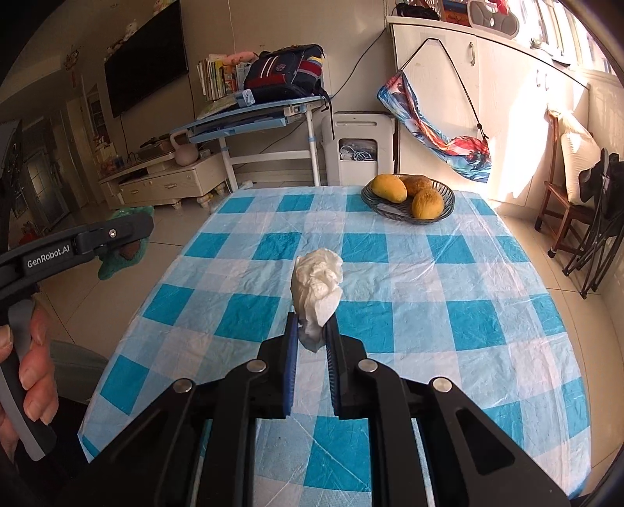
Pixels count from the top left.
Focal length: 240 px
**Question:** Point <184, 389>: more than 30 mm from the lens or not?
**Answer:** yes

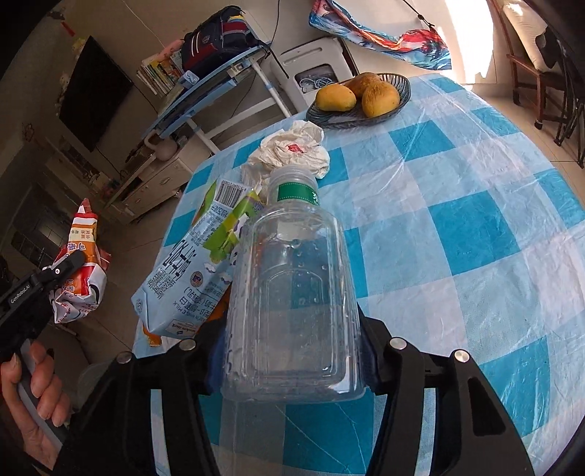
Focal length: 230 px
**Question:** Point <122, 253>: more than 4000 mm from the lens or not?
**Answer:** no

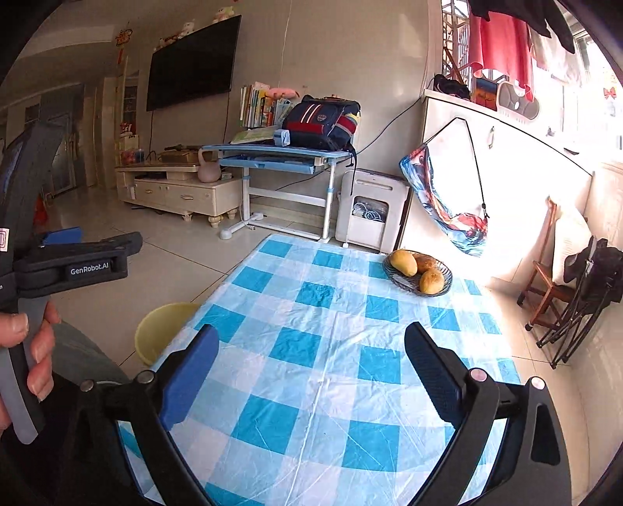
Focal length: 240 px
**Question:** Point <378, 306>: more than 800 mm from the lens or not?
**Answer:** no

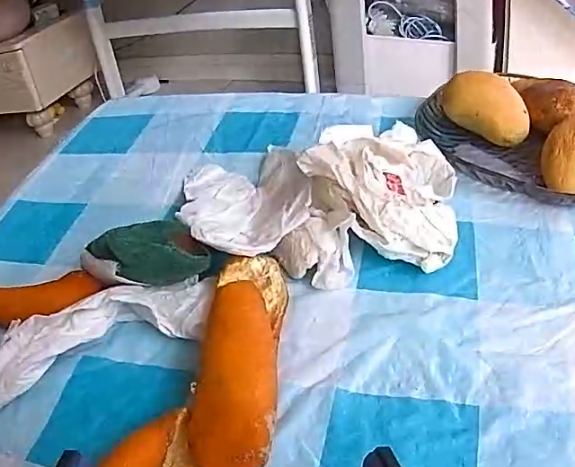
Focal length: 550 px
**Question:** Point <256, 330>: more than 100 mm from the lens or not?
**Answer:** yes

